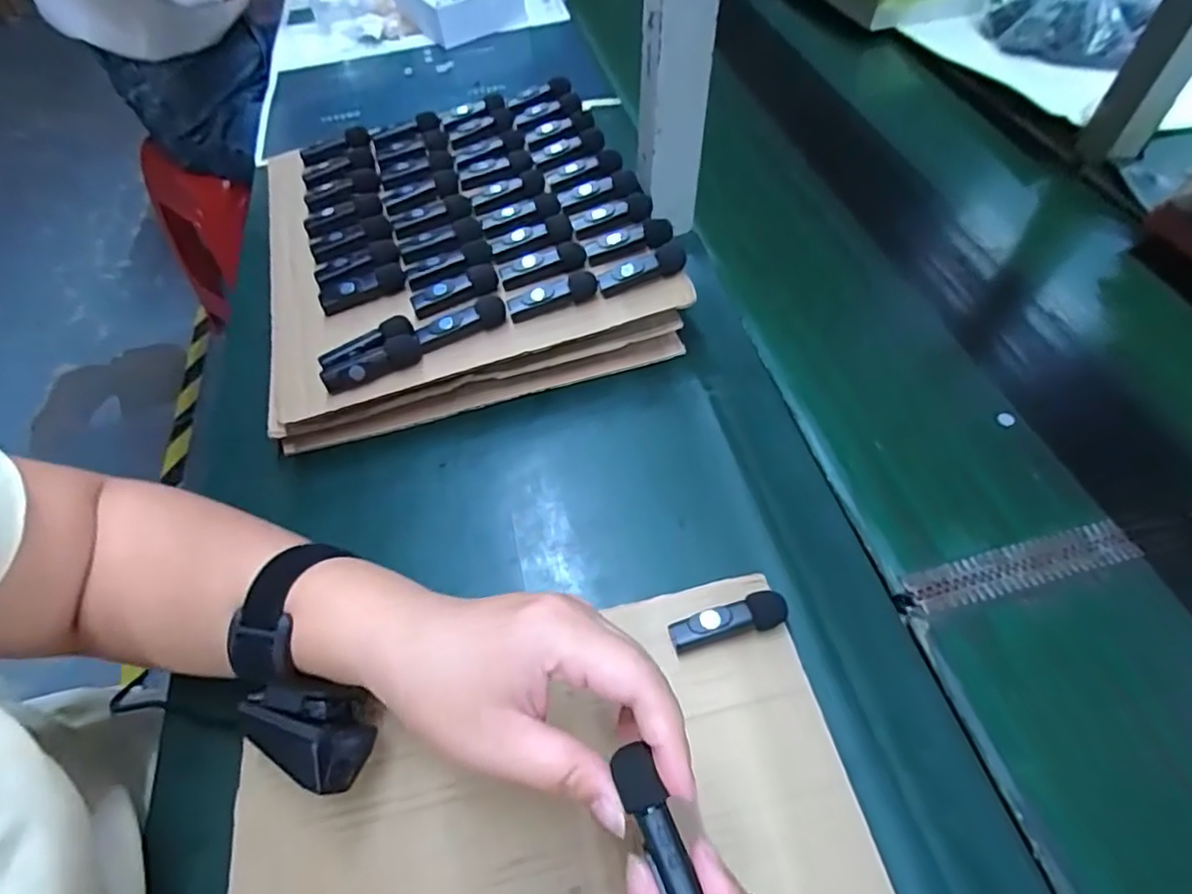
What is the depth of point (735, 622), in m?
0.328
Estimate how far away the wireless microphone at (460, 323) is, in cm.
42.5
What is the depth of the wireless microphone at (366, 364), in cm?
41.1
